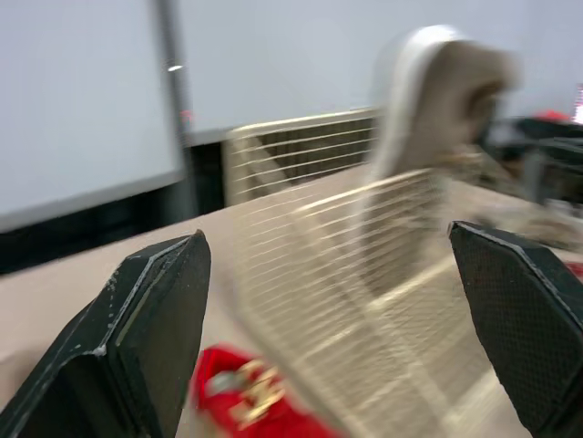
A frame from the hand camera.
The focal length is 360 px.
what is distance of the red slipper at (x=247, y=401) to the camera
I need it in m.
0.257 m
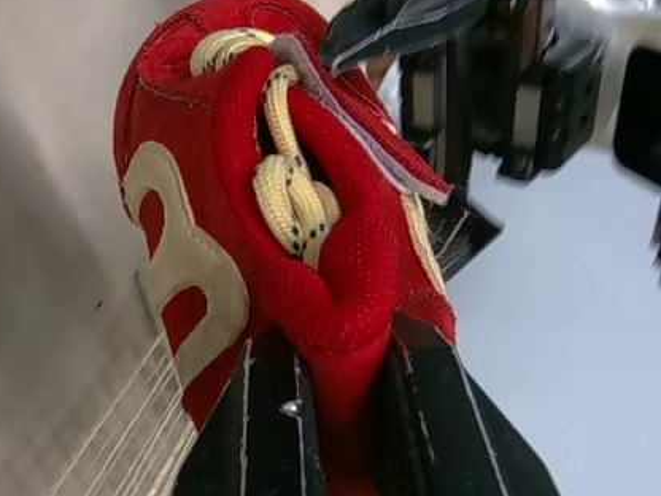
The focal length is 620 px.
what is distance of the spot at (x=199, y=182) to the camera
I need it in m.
0.104 m
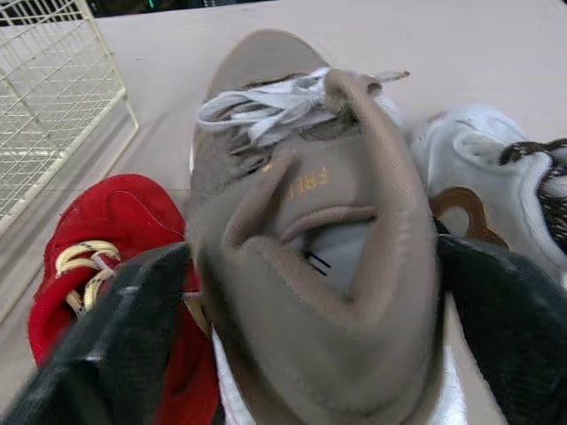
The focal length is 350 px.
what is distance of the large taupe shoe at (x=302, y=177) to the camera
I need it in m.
0.101 m
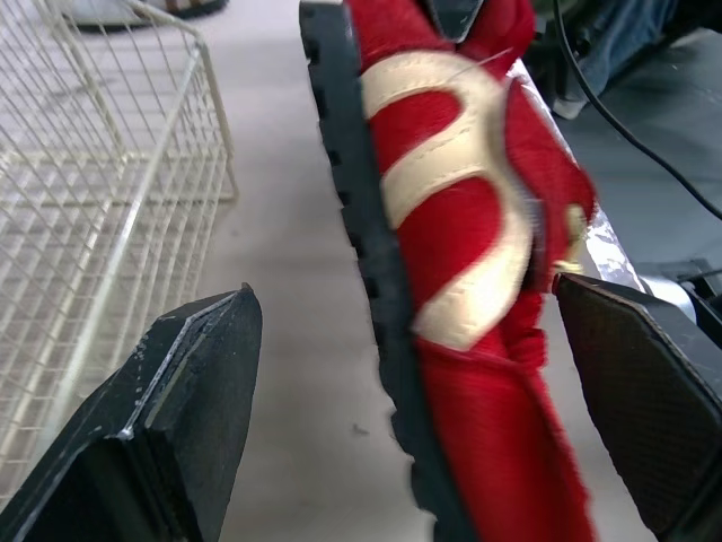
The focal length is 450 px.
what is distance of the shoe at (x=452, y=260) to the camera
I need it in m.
0.088 m
